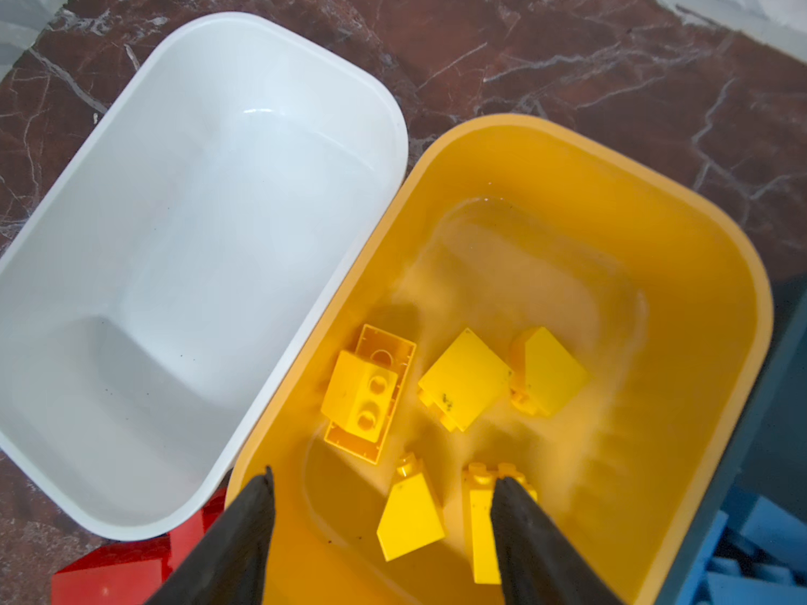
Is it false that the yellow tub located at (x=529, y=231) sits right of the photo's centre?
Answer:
no
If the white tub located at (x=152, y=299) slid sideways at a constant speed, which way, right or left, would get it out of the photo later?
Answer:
right
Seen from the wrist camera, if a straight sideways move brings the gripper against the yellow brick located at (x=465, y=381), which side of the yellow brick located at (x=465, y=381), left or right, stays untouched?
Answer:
right
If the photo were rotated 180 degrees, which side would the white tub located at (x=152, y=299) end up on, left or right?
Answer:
right
